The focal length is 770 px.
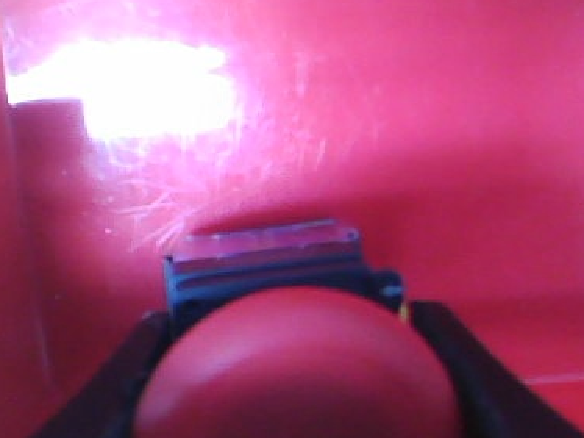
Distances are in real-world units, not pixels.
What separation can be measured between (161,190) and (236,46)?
0.111 ft

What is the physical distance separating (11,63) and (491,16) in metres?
0.098

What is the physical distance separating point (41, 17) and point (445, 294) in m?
0.101

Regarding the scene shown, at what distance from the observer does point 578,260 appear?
164 mm

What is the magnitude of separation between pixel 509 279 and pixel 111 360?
0.096 metres

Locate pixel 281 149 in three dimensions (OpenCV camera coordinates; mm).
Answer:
(-2, -14, 159)

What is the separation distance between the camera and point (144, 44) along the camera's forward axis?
0.154 meters

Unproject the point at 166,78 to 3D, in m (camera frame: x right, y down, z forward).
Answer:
(-0.026, -0.029, 0.156)

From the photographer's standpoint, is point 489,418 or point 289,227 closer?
point 489,418

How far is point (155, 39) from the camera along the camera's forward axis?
6.07 inches

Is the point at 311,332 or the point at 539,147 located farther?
the point at 539,147

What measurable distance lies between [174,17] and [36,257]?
5.8cm

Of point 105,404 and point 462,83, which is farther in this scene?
point 462,83

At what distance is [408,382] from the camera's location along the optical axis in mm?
90

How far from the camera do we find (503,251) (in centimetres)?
16.3

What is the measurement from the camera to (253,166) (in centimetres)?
16.0

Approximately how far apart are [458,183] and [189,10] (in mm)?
66

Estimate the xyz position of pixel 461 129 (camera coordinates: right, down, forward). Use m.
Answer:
(0.035, -0.019, 0.158)

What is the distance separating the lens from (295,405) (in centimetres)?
8.7

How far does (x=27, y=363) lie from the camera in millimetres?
162

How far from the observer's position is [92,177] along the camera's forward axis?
0.160 m
